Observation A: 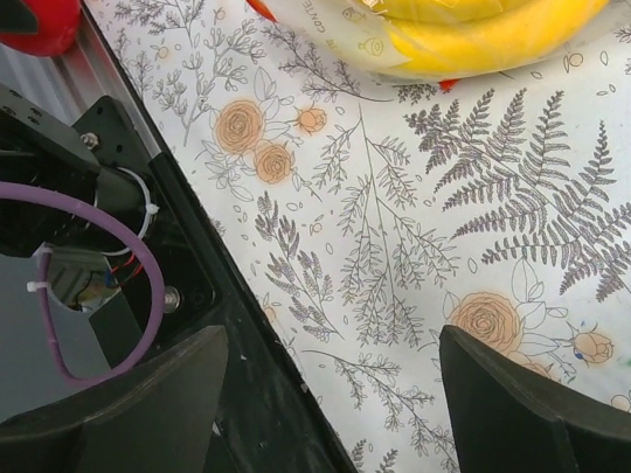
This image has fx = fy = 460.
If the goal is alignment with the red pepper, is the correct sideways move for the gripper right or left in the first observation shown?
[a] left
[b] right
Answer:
a
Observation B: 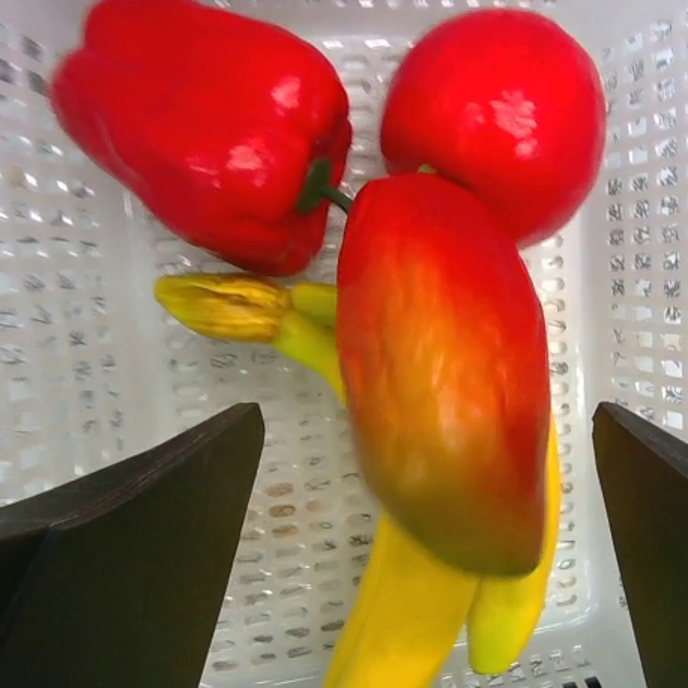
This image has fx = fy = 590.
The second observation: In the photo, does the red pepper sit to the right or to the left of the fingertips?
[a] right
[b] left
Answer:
b
